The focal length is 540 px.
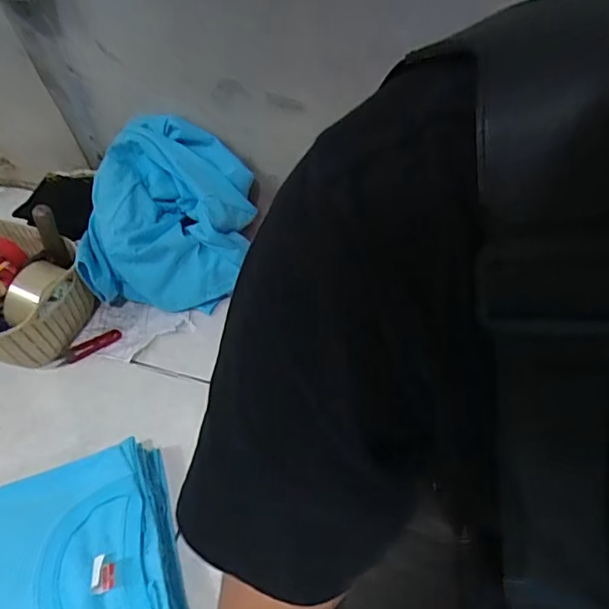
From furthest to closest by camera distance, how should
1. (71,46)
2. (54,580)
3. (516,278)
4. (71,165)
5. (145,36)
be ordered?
(71,165)
(71,46)
(145,36)
(54,580)
(516,278)

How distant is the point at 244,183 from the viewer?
797 millimetres

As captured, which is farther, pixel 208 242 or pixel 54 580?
pixel 208 242

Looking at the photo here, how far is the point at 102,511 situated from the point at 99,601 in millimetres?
87

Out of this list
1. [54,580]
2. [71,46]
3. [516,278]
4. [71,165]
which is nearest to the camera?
[516,278]

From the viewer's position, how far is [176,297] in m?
0.789

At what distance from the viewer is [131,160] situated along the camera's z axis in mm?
785

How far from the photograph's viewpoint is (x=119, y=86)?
80.5 centimetres

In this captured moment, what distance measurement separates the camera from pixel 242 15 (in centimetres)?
51.4

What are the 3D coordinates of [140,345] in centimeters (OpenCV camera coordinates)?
(-23.3, 5.8, 77.0)

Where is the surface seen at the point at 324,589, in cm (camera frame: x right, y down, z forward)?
(1.1, 15.6, 29.6)

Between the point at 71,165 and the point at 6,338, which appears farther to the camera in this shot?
the point at 71,165

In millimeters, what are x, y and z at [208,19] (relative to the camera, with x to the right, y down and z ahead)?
(-100, -297, 564)

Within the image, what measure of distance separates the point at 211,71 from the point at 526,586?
646 mm

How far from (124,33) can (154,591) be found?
2.159ft

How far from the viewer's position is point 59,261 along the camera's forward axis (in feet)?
2.501

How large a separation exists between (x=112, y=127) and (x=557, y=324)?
0.882m

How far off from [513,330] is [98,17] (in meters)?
0.713

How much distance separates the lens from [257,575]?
29.9cm

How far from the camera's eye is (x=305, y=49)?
22.64 inches

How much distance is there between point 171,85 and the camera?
765mm

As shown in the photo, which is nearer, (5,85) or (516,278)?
(516,278)

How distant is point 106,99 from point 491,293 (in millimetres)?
819
